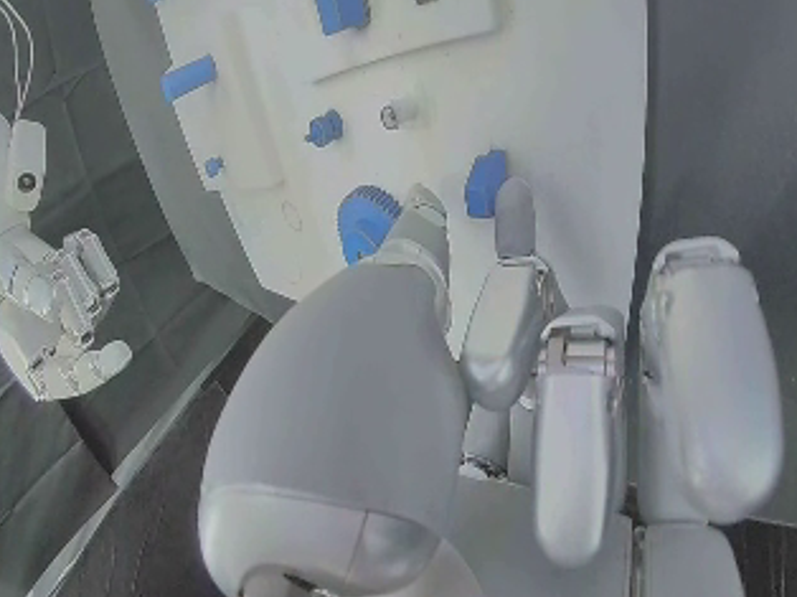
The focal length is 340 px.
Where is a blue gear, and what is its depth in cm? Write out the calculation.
Pixel: (366, 217)
Edges: (343, 253), (381, 190)
Span in pixels = sqrt((381 - 343)^2 + (253 - 190)^2) = 74 px
True span: about 4.3 cm
Distance from the camera = focal length * true span / span in pixels = 340 * 4.3 / 74 = 19.8 cm
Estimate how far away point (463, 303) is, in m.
0.20
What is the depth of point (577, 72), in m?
0.11
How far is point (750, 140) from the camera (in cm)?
9.0
